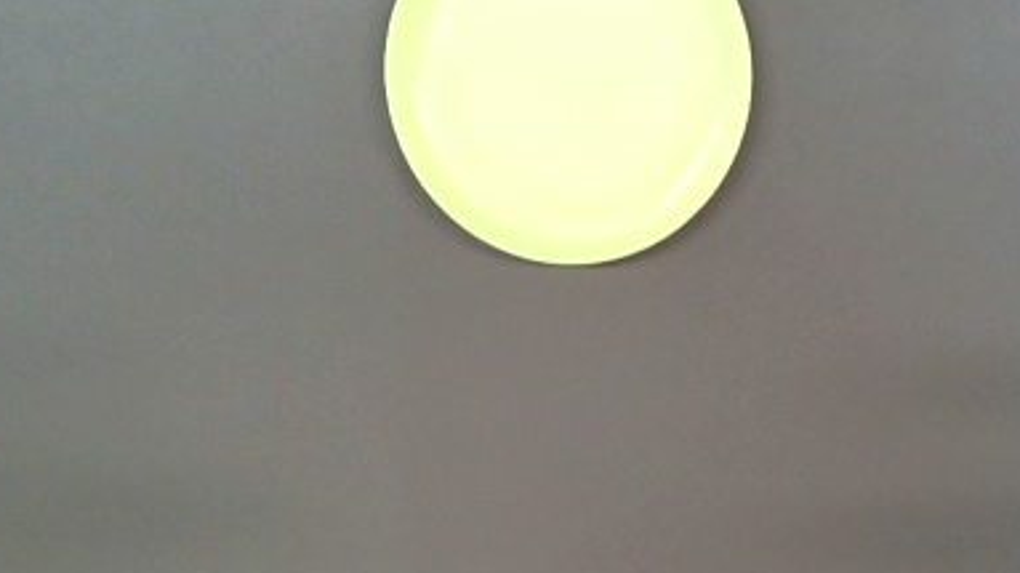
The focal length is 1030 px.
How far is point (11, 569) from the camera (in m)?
0.604
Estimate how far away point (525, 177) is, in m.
0.548
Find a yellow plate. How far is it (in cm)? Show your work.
Pixel: (571, 46)
Edges: (384, 71), (749, 71)
Size in the image = 749 - 384 = 365 px
True size ≈ 18.6 cm
Distance = focal length × true size / size in the image = 1030 × 18.6 / 365 = 52.5 cm
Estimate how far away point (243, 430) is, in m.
0.584
